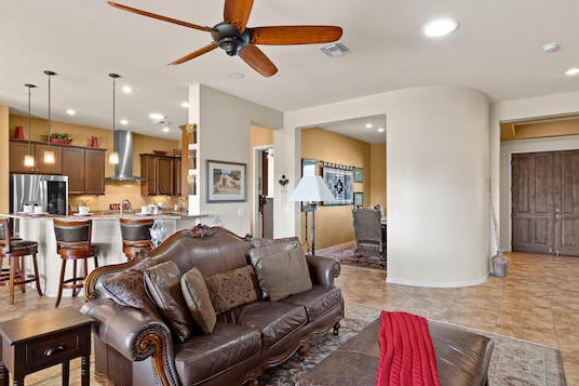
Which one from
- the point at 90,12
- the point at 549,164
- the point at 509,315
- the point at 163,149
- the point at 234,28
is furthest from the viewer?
the point at 163,149

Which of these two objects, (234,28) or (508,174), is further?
(508,174)

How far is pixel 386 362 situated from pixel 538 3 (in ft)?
9.94

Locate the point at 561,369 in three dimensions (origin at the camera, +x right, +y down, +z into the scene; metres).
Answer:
(2.07, 1.34, 2.63)

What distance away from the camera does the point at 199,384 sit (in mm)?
1825

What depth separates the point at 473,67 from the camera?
4247 mm

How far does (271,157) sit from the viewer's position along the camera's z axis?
8.79m

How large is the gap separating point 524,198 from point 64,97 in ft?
30.9

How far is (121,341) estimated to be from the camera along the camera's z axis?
1.69m

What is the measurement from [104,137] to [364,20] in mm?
7278

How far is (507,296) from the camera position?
178 inches

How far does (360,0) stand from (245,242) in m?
2.27

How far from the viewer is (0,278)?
14.0 ft

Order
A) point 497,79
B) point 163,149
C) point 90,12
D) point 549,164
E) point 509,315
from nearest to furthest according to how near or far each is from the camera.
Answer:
point 90,12
point 509,315
point 497,79
point 549,164
point 163,149

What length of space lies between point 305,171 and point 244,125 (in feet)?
7.10

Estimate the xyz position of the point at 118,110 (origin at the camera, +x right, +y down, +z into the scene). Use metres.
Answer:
(-3.26, -1.56, 6.40)

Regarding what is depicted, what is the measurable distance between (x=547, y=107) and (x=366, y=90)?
2.80m

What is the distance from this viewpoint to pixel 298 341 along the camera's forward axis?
8.65 ft

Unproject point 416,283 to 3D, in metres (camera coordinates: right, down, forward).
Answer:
(1.88, 1.35, 5.09)

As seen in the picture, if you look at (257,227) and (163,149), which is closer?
(257,227)

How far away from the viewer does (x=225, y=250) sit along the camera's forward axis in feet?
9.67

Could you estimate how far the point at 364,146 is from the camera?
976 cm

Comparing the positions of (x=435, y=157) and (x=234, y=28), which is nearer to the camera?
(x=234, y=28)
